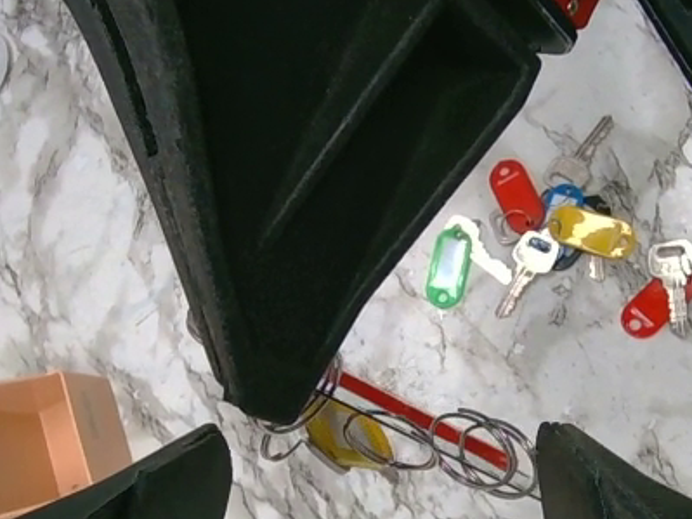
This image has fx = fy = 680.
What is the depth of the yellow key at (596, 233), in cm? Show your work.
Real size ≈ 5.0 cm
Opposite edges: (550, 218), (636, 247)
Apparent size = sqrt((636 - 550)^2 + (247 - 218)^2) = 91 px
Distance from the camera = focal length * real size / apparent size = 680 * 5.0 / 91 = 37.4 cm
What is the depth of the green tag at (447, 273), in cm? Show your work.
Real size ≈ 4.9 cm
Opposite edges: (441, 308), (457, 228)
Apparent size = sqrt((457 - 441)^2 + (308 - 228)^2) = 82 px
Distance from the camera = focal length * real size / apparent size = 680 * 4.9 / 82 = 40.6 cm
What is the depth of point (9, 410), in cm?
45.1
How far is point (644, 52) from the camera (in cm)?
39.2
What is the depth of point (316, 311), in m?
0.12
